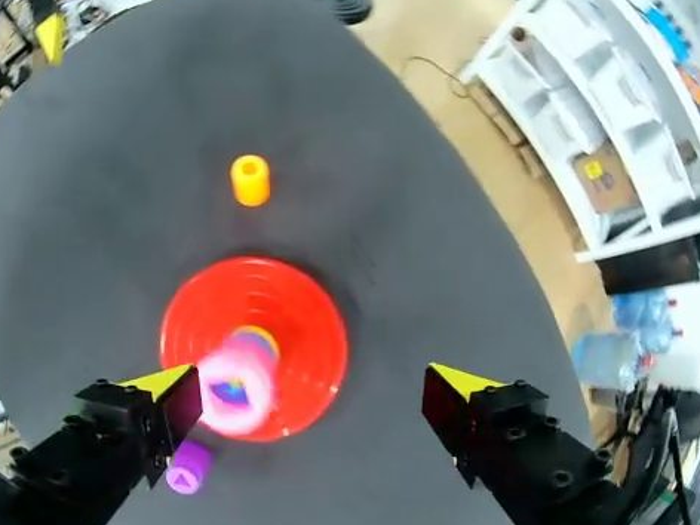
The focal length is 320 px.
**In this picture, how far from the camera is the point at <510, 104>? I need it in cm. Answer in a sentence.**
The depth at the point at <510, 104> is 115.9 cm.

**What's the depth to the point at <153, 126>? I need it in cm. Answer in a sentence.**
The camera sees the point at <153, 126> at a depth of 27.9 cm.

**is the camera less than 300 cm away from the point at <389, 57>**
yes

